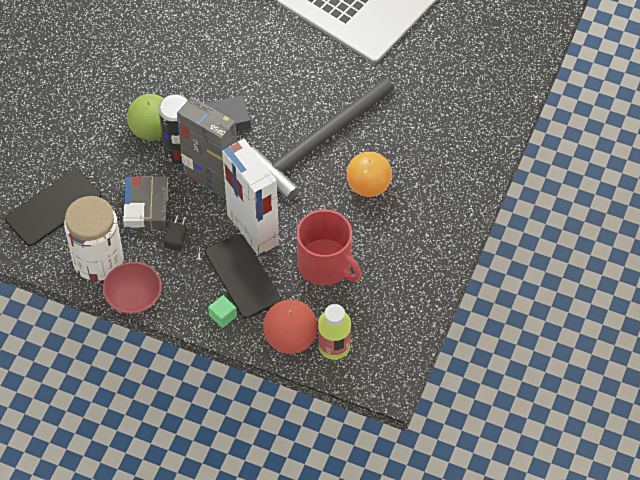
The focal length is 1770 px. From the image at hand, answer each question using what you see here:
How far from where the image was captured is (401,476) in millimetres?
3449

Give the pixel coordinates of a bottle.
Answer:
[334,332]

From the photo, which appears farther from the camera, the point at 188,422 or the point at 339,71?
the point at 188,422

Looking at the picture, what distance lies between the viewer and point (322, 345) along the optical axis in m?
2.75

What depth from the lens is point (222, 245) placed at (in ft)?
9.43

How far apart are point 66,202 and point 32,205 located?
56mm

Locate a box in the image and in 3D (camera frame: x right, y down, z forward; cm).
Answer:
(146, 203), at (-28.3, -5.9, 289.2)

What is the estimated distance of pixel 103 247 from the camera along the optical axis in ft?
9.07

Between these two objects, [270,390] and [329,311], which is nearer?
[329,311]

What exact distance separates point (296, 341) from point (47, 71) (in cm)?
71.0

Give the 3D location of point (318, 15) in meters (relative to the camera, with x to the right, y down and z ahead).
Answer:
(-0.003, -0.394, 3.116)

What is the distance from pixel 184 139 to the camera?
285.9 centimetres

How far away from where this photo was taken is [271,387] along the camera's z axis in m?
3.55

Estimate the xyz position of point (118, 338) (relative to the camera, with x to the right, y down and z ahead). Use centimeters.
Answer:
(-40.9, 20.0, 360.6)

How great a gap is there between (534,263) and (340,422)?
546 millimetres

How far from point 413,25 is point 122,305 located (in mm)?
740

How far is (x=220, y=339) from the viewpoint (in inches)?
110.04

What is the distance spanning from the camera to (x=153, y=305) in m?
2.83

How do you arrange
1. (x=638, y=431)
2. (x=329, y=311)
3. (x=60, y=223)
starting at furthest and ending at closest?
1. (x=638, y=431)
2. (x=60, y=223)
3. (x=329, y=311)
